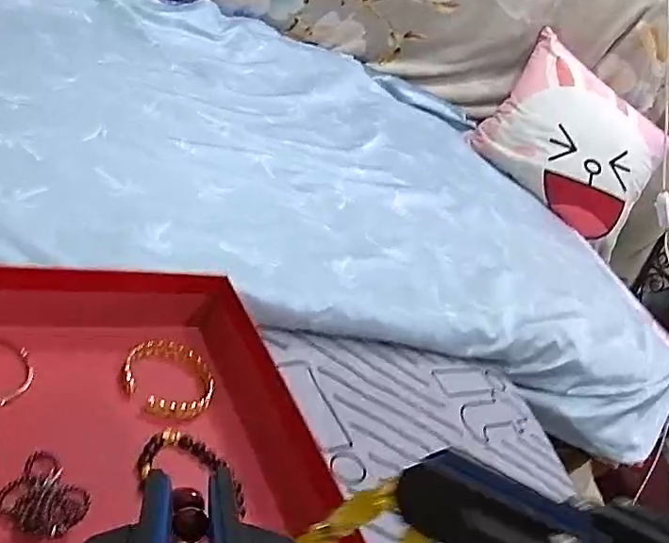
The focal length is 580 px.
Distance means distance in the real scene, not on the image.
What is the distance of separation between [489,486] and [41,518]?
0.679 feet

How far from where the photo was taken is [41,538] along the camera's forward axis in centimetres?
22.9

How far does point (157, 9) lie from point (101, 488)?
861 millimetres

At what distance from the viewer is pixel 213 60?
2.791ft

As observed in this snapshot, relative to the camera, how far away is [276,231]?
0.499 metres

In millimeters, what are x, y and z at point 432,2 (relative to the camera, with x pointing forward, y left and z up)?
(1117, -230, 557)

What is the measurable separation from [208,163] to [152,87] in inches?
7.37

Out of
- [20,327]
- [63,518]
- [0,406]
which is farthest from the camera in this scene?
[20,327]

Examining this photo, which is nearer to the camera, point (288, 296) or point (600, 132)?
point (288, 296)

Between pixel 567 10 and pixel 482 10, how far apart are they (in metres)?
0.215

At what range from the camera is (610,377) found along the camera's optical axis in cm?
66.7

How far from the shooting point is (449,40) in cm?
118.1

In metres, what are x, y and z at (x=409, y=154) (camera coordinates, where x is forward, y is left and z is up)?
(0.905, -0.124, 0.184)

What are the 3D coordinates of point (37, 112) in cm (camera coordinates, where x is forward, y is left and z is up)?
(48.6, 27.2, 15.9)

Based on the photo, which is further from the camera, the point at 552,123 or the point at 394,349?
the point at 552,123

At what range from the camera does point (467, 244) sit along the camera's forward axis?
0.706 meters

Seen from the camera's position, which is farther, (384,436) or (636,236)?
(636,236)

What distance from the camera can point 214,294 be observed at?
0.390 meters

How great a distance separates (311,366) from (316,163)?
1.013ft

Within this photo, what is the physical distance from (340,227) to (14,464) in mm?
381

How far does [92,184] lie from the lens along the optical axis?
1.408 feet

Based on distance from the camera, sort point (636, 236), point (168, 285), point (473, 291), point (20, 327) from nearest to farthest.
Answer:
point (20, 327) < point (168, 285) < point (473, 291) < point (636, 236)

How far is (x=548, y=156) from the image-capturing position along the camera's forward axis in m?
1.099
